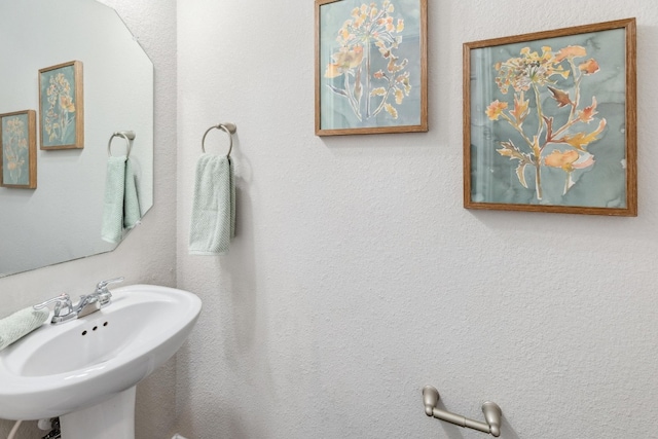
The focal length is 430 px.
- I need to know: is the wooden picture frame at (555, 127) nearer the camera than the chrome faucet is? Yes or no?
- yes
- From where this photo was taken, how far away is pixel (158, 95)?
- roughly 151 centimetres
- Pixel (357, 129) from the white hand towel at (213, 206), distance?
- roughly 53 centimetres
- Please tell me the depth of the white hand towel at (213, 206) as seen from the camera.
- roughly 139 centimetres
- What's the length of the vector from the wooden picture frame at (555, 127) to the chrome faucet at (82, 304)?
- roughly 132 centimetres
